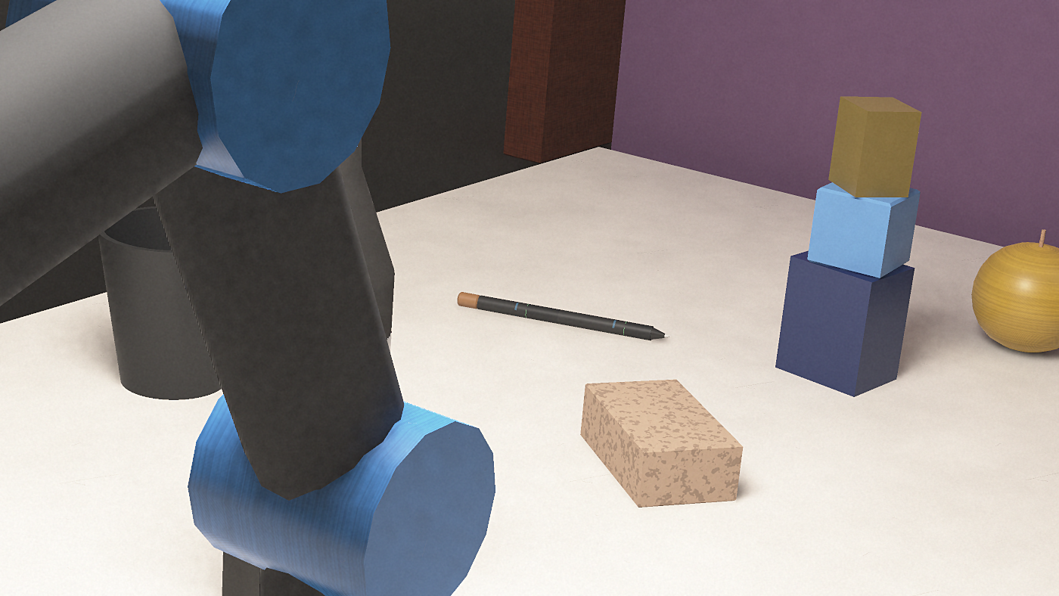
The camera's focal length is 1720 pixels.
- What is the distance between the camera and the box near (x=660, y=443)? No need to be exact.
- Around 776 millimetres.
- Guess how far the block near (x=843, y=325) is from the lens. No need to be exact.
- Roughly 921 millimetres.
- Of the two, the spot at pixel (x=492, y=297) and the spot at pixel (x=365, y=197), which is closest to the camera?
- It looks like the spot at pixel (x=365, y=197) is nearer.
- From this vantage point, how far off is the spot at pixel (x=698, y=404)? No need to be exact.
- 824 millimetres.
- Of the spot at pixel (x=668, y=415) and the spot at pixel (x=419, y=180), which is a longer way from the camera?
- Looks like the spot at pixel (x=419, y=180).
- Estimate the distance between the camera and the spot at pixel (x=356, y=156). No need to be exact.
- The camera is 610 millimetres from the spot at pixel (x=356, y=156).
